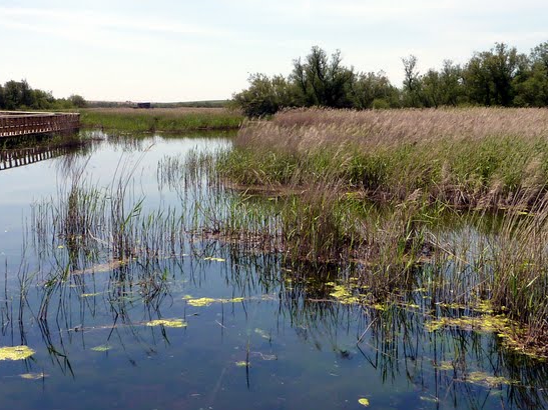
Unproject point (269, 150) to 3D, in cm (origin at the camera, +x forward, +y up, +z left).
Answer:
(1612, 135, 9)

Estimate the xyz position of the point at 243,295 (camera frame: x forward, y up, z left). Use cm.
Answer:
(721, -100, 33)

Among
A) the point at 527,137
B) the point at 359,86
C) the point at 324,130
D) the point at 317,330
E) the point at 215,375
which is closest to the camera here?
the point at 215,375

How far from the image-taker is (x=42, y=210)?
1232 cm

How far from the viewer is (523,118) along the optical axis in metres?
18.1

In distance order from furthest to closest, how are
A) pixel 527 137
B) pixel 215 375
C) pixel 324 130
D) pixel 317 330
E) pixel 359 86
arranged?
pixel 359 86, pixel 324 130, pixel 527 137, pixel 317 330, pixel 215 375

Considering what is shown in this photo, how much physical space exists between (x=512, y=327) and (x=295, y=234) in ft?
11.0

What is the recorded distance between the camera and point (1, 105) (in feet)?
225

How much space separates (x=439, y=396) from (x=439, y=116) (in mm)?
16688

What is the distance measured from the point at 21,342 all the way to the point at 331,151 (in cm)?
967

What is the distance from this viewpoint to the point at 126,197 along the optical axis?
13.9 m

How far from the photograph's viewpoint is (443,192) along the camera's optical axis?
11.9 meters

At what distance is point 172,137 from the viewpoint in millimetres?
39583

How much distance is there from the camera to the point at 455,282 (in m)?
6.57

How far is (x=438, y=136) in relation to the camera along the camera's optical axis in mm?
15032

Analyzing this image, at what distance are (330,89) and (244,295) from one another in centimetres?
4381

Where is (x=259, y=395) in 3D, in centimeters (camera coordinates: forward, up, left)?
(484, -142, 10)

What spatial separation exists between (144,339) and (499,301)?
340 cm

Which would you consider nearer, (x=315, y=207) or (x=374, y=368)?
(x=374, y=368)

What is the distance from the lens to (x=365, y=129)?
58.1ft

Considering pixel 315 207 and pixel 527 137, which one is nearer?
pixel 315 207

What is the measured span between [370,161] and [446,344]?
336 inches
